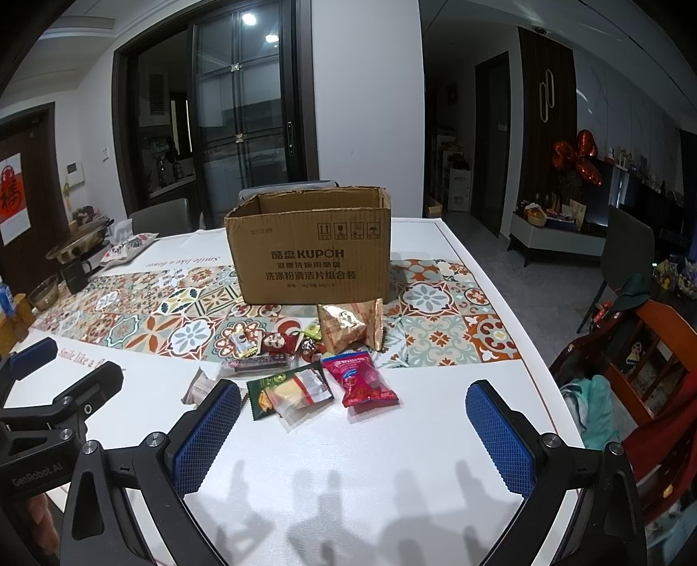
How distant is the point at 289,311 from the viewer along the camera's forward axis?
410mm

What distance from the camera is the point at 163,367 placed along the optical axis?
12.09 inches

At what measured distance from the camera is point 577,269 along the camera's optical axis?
6.542 feet

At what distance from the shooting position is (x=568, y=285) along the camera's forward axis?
1.76 m

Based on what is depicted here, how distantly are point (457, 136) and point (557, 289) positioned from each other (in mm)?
2701

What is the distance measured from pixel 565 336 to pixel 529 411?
1562 mm

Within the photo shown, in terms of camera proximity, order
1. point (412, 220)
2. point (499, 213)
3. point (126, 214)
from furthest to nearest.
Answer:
1. point (499, 213)
2. point (126, 214)
3. point (412, 220)

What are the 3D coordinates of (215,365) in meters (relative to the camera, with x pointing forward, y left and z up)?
(0.315, 0.174, -0.105)

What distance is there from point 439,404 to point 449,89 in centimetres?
449.0

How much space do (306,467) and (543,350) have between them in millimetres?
1528

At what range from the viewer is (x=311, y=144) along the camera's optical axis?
1377mm

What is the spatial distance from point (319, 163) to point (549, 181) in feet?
6.97

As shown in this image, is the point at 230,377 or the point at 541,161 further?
the point at 541,161

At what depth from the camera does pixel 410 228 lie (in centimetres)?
71.5

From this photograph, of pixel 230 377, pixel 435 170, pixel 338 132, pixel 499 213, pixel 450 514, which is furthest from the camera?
pixel 435 170

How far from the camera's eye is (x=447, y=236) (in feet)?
2.18

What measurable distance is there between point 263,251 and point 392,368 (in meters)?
0.23

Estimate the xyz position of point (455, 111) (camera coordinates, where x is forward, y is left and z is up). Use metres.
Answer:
(3.192, -1.530, 2.519)

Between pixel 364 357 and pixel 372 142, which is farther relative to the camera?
pixel 372 142

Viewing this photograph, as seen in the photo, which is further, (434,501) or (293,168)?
(293,168)

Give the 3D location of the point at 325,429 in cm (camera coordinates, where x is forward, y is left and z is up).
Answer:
(23.9, 2.3, -14.2)

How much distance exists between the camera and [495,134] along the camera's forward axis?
244.7 centimetres

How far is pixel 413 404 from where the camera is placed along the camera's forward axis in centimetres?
25.8
